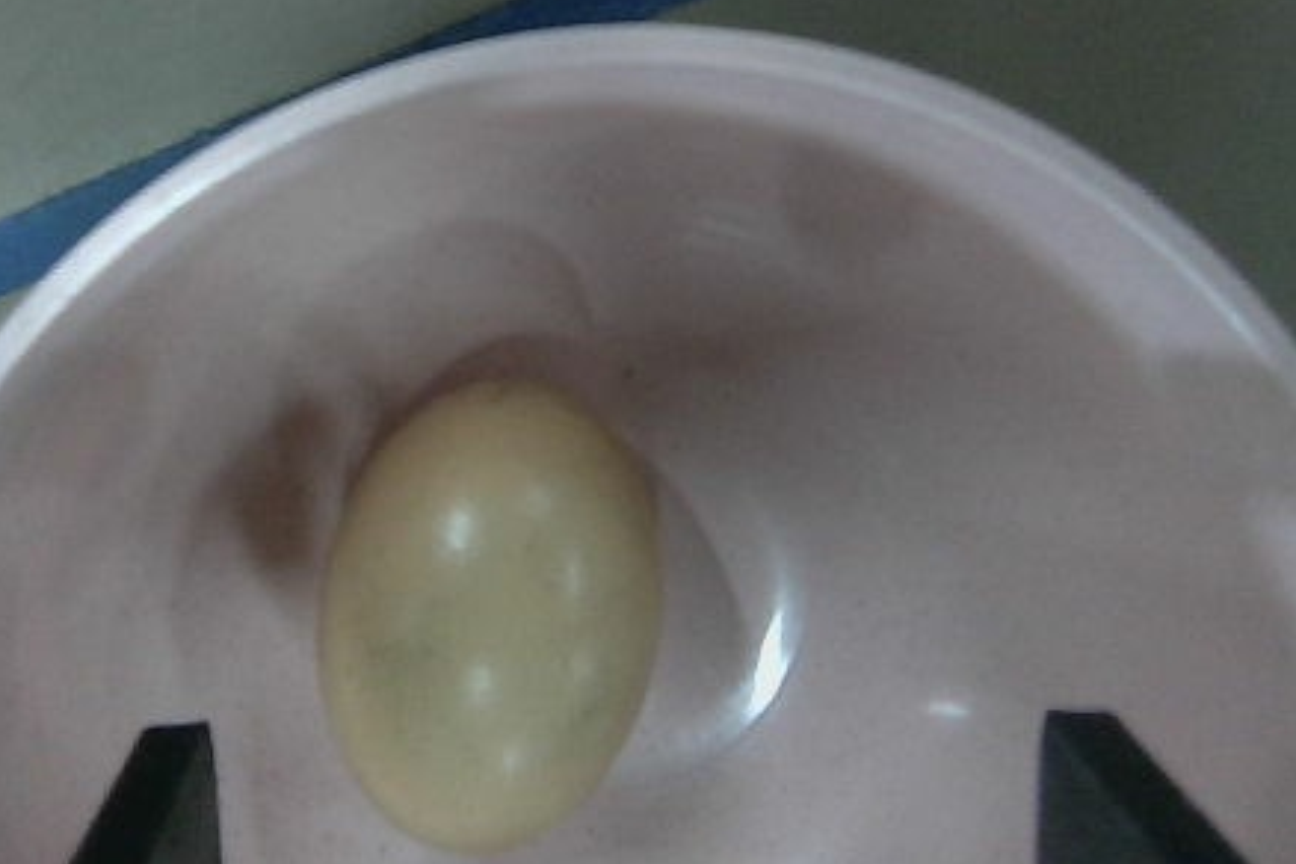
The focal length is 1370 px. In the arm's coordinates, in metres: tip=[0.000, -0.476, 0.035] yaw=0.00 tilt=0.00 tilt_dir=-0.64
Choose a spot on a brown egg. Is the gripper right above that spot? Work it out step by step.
Brown egg: pixel (492, 613)
Going straight down, the gripper lands at: (613, 736)
Error right in the image ≈ -0.015 m
Error up in the image ≈ 0.016 m
Image right, in the arm's axes = (cos(yaw), sin(yaw)) = (cos(0.00), sin(0.00)) = (1.000, 0.000)
Image up, in the arm's axes = (-sin(yaw), cos(yaw)) = (0.000, 1.000)
Move = error right · image right + error up · image up = -0.015 · (1.000, 0.000) + 0.016 · (0.000, 1.000) = (-0.015, 0.016) m
Goal = tip + move = (0.000, -0.476) + (-0.015, 0.016) = (-0.015, -0.460) m
Distance to move = √((-0.015)² + 0.016²) = 0.022 m
Lined up (within 0.02 m)? 0.022 ≥ 0.02, so no
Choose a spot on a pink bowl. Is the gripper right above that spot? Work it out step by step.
Pink bowl: pixel (977, 321)
Going straight down, the gripper lands at: (613, 736)
Error right in the image ≈ 0.047 m
Error up in the image ≈ 0.049 m
Image right, in the arm's axes = (cos(yaw), sin(yaw)) = (cos(0.00), sin(0.00)) = (1.000, 0.000)
Image up, in the arm's axes = (-sin(yaw), cos(yaw)) = (0.000, 1.000)
Move = error right · image right + error up · image up = 0.047 · (1.000, 0.000) + 0.049 · (0.000, 1.000) = (0.047, 0.049) m
Goal = tip + move = (0.000, -0.476) + (0.047, 0.049) = (0.047, -0.427) m
Distance to move = √(0.047² + 0.049²) = 0.068 m
Lined up (within 0.02 m)? 0.068 ≥ 0.02, so no
